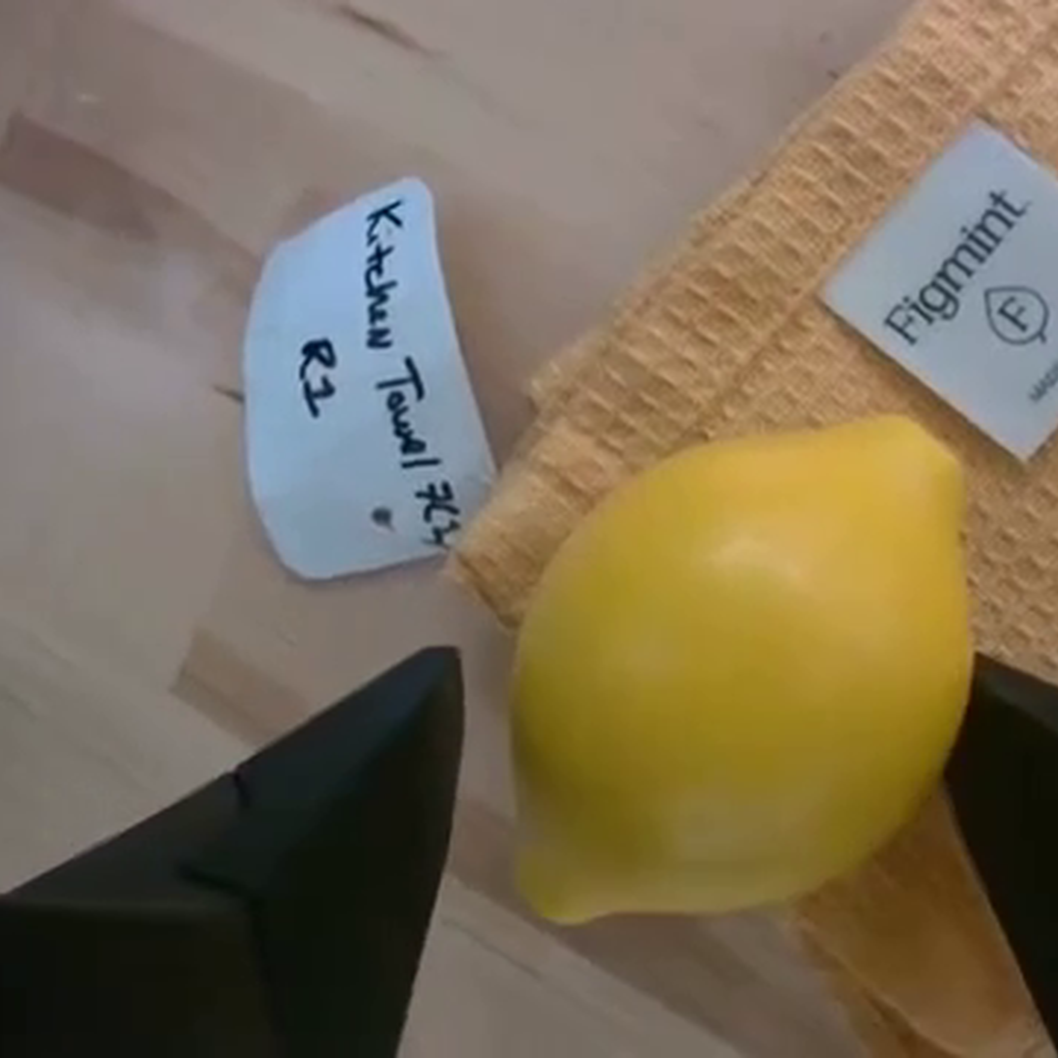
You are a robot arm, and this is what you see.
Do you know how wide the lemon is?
44 mm
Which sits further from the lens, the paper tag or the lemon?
the paper tag
